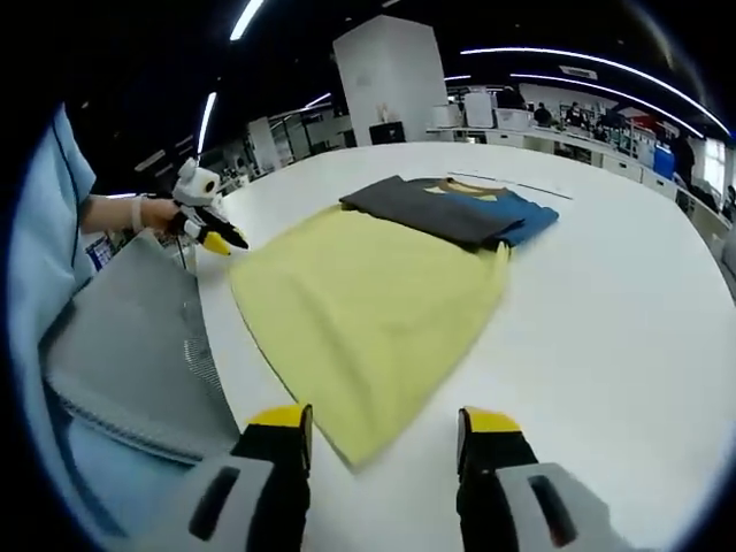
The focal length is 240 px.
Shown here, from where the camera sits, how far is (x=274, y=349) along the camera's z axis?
0.193 m

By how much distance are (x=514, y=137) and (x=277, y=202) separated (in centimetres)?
212.0

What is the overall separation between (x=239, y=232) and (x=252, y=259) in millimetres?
78

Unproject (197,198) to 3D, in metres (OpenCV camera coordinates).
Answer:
(-0.316, -0.163, 0.306)

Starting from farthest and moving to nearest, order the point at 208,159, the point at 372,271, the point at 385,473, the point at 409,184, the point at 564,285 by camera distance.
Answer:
the point at 208,159 → the point at 409,184 → the point at 372,271 → the point at 564,285 → the point at 385,473

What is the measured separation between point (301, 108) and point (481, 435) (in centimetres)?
596.2

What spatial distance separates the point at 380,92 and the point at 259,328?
10.223 ft

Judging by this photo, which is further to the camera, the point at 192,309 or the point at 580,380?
the point at 192,309

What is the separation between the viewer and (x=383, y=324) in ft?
0.607

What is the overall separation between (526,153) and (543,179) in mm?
368

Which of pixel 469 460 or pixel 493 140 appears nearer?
pixel 469 460

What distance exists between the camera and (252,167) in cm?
440.8

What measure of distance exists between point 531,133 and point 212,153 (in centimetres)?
577.4

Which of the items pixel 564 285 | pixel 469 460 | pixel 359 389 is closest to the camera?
pixel 469 460

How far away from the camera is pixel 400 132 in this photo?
90.32 inches

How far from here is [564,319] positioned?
0.485 ft

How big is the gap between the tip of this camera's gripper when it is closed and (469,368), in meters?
0.049

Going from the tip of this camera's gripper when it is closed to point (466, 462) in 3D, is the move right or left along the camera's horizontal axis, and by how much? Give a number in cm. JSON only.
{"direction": "right", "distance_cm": 1.9}

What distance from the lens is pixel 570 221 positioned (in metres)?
0.264

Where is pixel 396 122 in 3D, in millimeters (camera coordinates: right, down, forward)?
(172, -1904, 2230)

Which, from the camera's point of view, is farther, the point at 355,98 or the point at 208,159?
the point at 208,159

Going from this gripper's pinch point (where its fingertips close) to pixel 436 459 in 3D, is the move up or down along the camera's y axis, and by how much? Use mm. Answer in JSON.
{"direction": "down", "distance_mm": 35}

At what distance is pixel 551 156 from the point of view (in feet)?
1.986

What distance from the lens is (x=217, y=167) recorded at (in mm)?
3957

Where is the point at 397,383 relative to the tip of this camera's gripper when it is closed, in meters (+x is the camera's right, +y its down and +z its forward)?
(-0.001, 0.002, 0.018)

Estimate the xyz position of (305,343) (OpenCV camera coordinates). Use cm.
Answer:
(-6.2, 4.1, 18.9)

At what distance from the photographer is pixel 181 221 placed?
294mm
